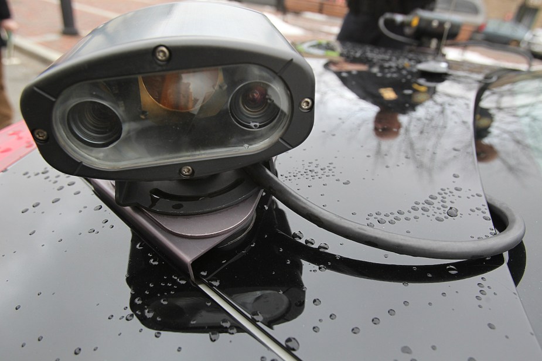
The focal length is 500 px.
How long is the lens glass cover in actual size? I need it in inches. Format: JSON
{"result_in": 5.5}
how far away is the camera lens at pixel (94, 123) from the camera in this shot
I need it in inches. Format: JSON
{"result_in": 11.5}
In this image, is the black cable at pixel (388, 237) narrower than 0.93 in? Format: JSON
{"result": true}
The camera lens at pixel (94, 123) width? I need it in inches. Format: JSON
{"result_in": 1.3}
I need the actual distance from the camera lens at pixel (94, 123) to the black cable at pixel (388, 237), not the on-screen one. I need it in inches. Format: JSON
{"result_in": 7.4}
